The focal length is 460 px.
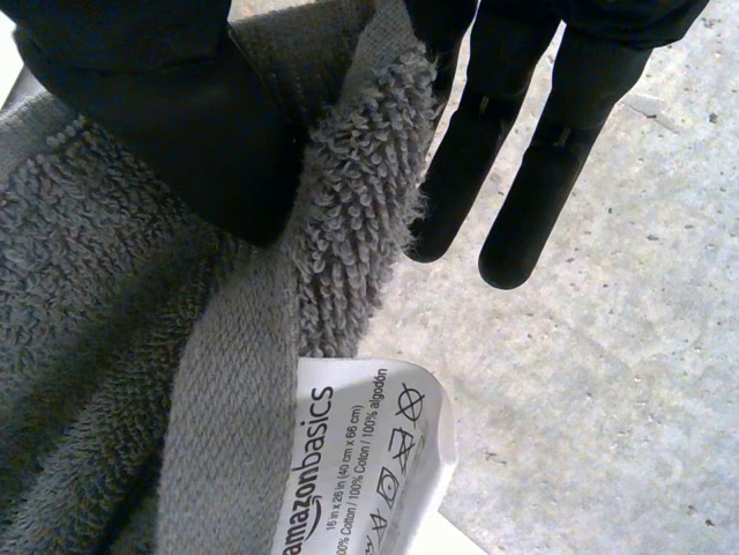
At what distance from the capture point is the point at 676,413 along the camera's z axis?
53.8 centimetres

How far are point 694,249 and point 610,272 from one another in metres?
0.096

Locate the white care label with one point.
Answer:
[359,464]

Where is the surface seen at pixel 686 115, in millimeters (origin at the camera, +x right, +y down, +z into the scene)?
(382, -189, 537)

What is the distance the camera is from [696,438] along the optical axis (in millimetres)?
533

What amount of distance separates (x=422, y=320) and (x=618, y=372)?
249 mm

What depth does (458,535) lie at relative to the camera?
585 millimetres

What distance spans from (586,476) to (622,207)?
0.337m

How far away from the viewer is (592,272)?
562 mm

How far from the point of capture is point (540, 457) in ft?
1.894

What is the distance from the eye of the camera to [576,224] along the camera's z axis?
567mm

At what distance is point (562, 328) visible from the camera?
57.1 centimetres

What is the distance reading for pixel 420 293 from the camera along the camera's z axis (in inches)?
24.32

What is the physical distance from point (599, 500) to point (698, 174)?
41.3cm

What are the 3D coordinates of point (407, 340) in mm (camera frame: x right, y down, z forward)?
(57, 91, 622)
